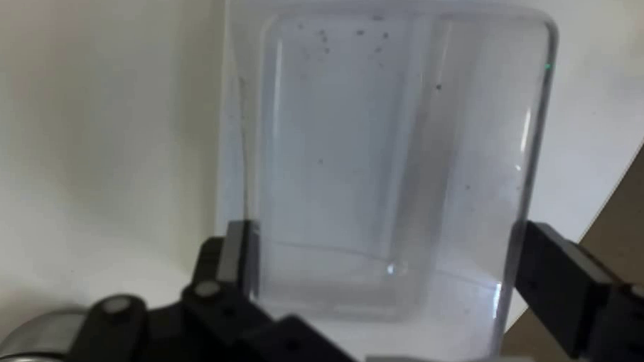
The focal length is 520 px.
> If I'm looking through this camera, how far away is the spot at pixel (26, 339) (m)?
0.231m
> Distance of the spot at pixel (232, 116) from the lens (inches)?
8.5in
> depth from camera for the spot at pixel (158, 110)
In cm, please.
21.5cm
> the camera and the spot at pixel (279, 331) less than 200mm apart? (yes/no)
Yes
